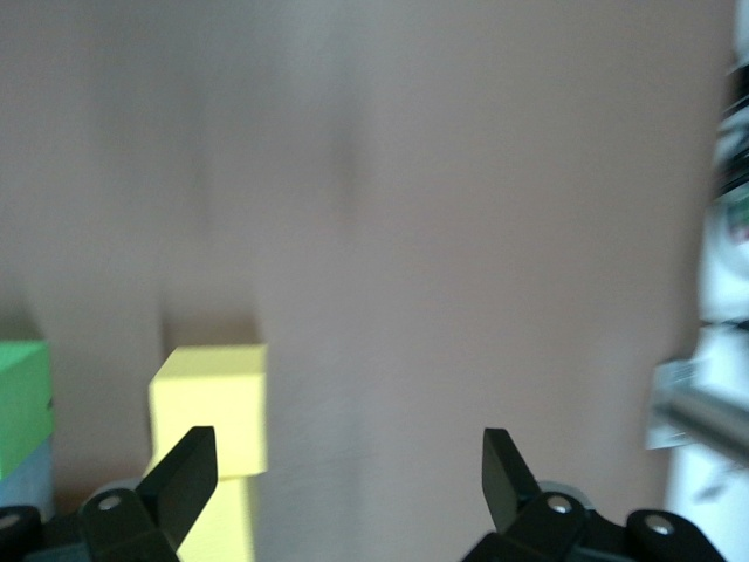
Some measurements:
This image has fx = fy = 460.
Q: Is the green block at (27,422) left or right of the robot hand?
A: left
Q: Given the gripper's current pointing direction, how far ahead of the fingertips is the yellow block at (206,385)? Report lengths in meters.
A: roughly 0.079m
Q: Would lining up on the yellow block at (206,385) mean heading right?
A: nope
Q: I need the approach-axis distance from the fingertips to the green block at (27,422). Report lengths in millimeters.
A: roughly 99mm
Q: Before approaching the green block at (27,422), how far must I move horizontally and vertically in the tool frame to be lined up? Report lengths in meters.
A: left: 0.197m; down: 0.027m
